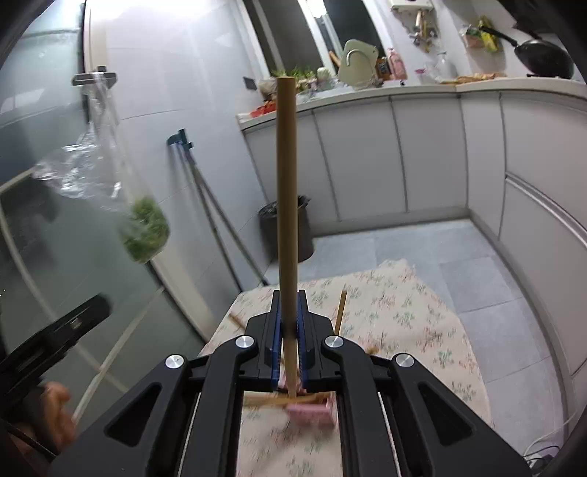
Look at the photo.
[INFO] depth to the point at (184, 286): 0.530 meters
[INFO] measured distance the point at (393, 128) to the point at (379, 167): 0.221 meters
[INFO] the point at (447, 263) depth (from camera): 0.846 meters
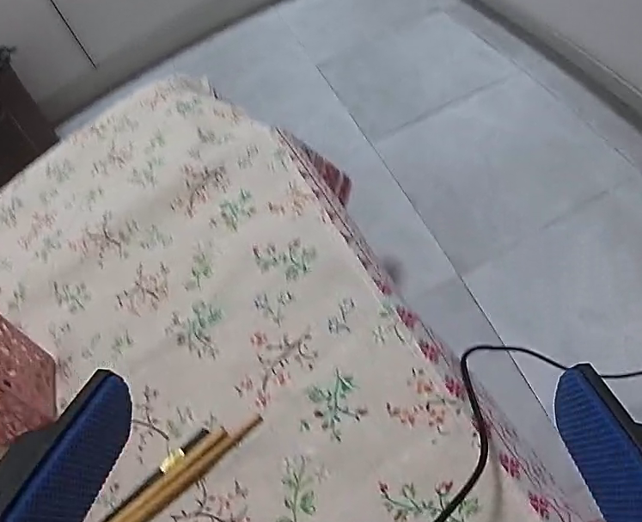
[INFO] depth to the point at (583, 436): 0.094 meters
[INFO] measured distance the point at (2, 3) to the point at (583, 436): 1.402 meters
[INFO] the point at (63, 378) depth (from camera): 0.402 meters
